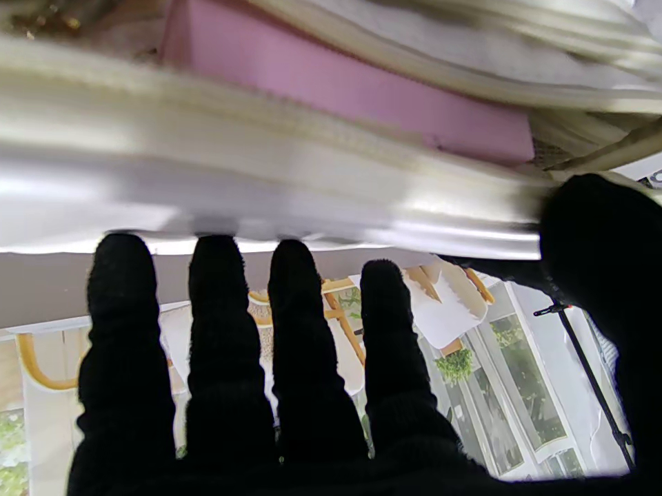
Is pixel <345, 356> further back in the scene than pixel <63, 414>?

Yes.

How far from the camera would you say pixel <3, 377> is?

It's about 432 millimeters away.

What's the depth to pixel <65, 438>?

That's 466 millimeters.

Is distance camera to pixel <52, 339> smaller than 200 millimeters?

No.

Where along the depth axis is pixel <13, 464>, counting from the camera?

It's about 425 millimeters away.

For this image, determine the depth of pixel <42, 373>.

462 millimeters from the camera.

